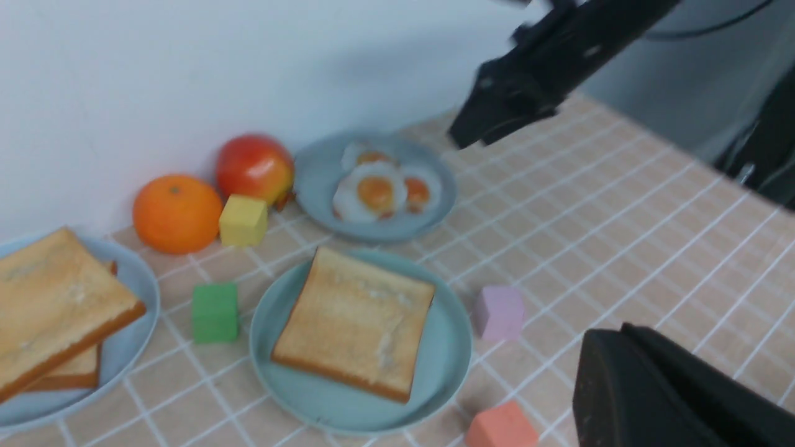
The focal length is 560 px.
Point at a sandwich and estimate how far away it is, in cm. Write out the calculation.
Location: (351, 334)
Edges: (295, 303), (419, 343)
Span in pixels = √((419 - 295)² + (343 - 303)²) = 130 px
True span ≈ 10.9 cm
Distance from the camera = focal length × true span / span in pixels = 560 × 10.9 / 130 = 47.0 cm
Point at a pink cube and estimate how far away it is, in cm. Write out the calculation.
Location: (498, 317)
Edges: (499, 286), (499, 339)
Span in pixels = 339 - 286 = 53 px
True span ≈ 4.8 cm
Distance from the camera = focal length × true span / span in pixels = 560 × 4.8 / 53 = 50.7 cm
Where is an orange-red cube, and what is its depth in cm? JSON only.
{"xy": [489, 426], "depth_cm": 40.6}
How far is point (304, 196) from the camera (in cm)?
61.0
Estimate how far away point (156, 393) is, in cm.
42.3
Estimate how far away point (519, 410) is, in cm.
42.2
